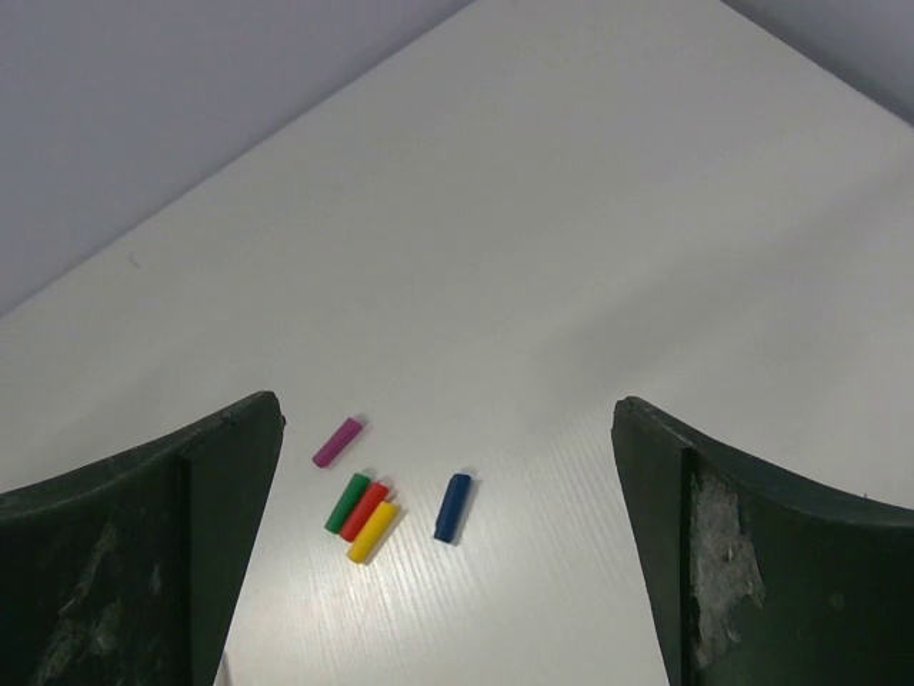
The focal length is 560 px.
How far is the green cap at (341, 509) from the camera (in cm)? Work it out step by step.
True size ≈ 4.1 cm
Edges: (329, 530), (364, 474)
Size in pixels = √((364 − 329)² + (530 − 474)²) = 66 px
Distance from the camera = focal length × true size ÷ size in pixels = 560 × 4.1 ÷ 66 = 34.8 cm
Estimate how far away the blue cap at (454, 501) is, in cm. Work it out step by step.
True size ≈ 4.2 cm
Edges: (441, 542), (463, 474)
Size in pixels = √((463 − 441)² + (542 − 474)²) = 71 px
Distance from the camera = focal length × true size ÷ size in pixels = 560 × 4.2 ÷ 71 = 33.1 cm
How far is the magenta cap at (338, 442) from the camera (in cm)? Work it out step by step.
True size ≈ 4.3 cm
Edges: (317, 466), (359, 419)
Size in pixels = √((359 − 317)² + (466 − 419)²) = 63 px
Distance from the camera = focal length × true size ÷ size in pixels = 560 × 4.3 ÷ 63 = 38.2 cm
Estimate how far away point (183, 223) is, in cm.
61.9
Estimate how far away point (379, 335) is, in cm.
43.5
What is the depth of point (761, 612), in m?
0.074
